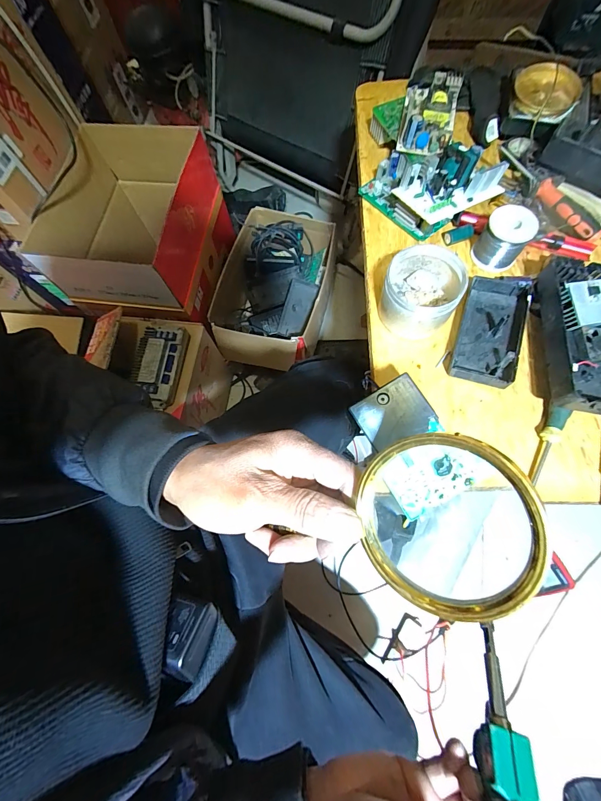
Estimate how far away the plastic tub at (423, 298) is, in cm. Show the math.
Edge pixels: (422, 244), (422, 338)
Real size ~ 10.7 cm
Size in pixels = 338 - 244 = 94 px
Focal length ~ 330 px
Depth = focal length * real size / size in pixels = 330 * 10.7 / 94 = 37.6 cm
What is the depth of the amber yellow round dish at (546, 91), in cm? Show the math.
Edge pixels: (512, 91), (582, 91)
Real size ~ 9.5 cm
Size in pixels = 582 - 512 = 70 px
Depth = focal length * real size / size in pixels = 330 * 9.5 / 70 = 44.8 cm
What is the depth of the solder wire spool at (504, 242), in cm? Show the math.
Edge pixels: (527, 208), (478, 267)
Real size ~ 9.3 cm
Size in pixels = sqrt((527 - 478)**2 + (267 - 208)**2) = 77 px
Depth = focal length * real size / size in pixels = 330 * 9.3 / 77 = 39.9 cm
